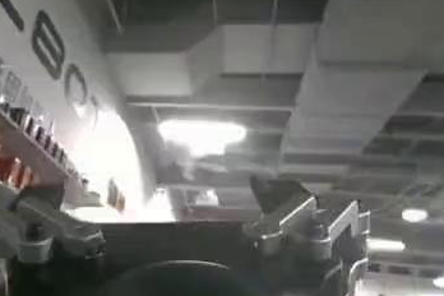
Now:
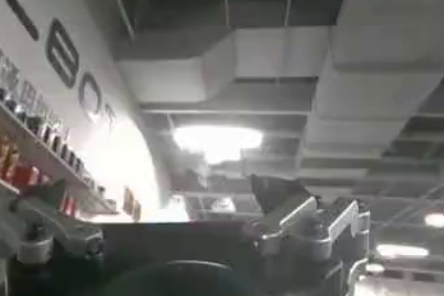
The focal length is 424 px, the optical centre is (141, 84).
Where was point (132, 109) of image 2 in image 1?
[117, 101]
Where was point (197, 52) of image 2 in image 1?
[184, 47]
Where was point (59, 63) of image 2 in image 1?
[44, 54]
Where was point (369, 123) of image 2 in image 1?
[351, 120]
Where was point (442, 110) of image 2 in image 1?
[421, 109]
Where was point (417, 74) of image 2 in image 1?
[398, 73]
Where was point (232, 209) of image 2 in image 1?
[216, 203]
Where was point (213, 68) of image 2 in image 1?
[200, 62]
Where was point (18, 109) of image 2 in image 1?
[1, 99]
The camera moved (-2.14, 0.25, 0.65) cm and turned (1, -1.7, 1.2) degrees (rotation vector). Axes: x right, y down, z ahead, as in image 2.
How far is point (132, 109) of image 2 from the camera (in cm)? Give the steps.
Match in image 1: (117, 101)
Lens distortion: small
With the camera's turn undone = (117, 101) rotated by (-1, 1.7, -1.2) degrees = (130, 109)
Shift in x = 130 - 132 = -2 px, too small to triangulate
Estimated depth ≈ 587.2 cm
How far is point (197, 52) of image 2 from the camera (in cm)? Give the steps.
Match in image 1: (184, 47)
Lens distortion: small
With the camera's turn undone = (184, 47) rotated by (-1, 1.7, -1.2) degrees = (196, 53)
Shift in x = 196 - 197 = -1 px, too small to triangulate
Estimated depth ≈ 483.5 cm
